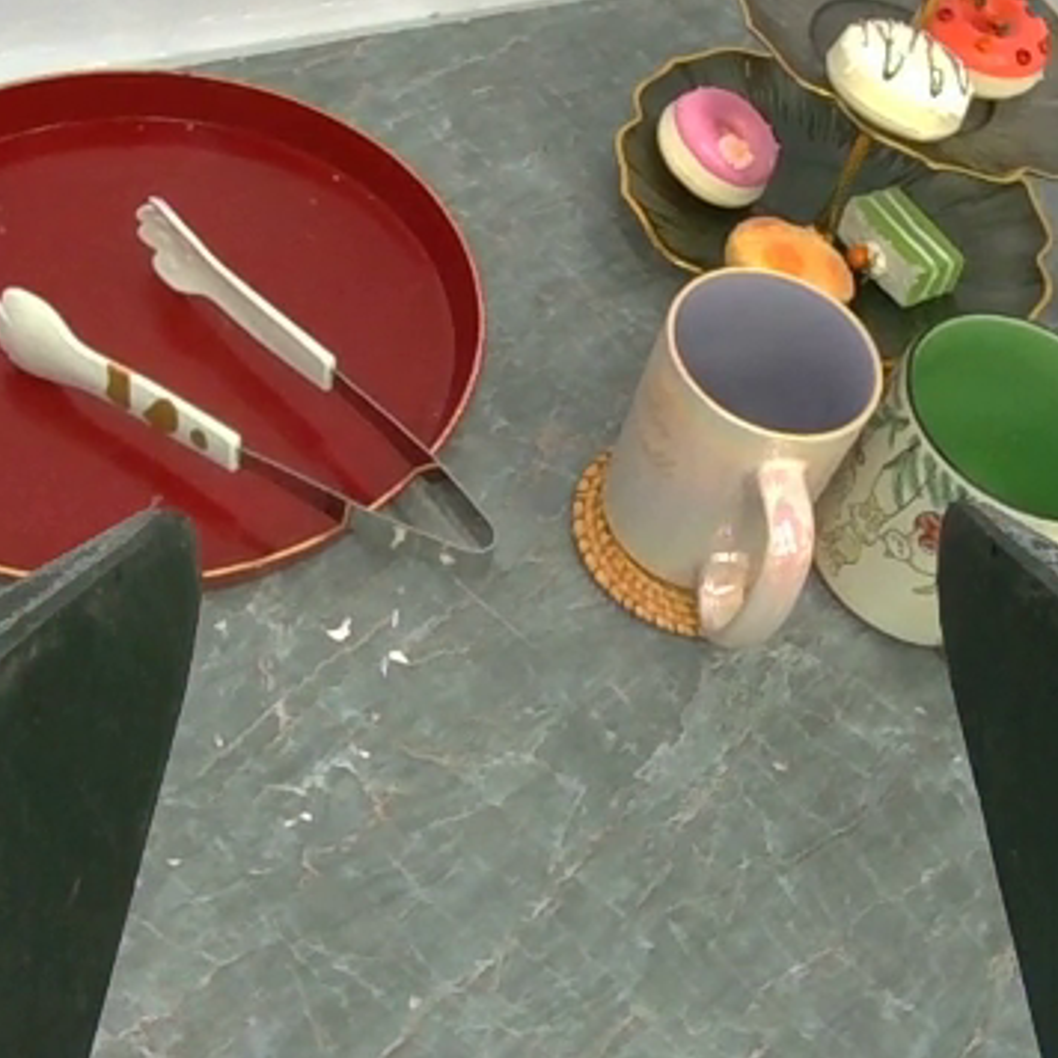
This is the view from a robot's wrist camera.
**If this photo were flipped top-to-bottom, would the green-lined mug @ (1008,432) appear to the right or left of the beige mug @ (765,367)? Answer in JSON.**
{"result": "right"}

**If the camera had to face away from the beige mug @ (765,367), which way would it rotate, left or right? Answer in JSON.**
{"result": "left"}

**Compared with the left side of the image, does the right side show more or less of the green-lined mug @ (1008,432)? Answer in JSON.**
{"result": "more"}

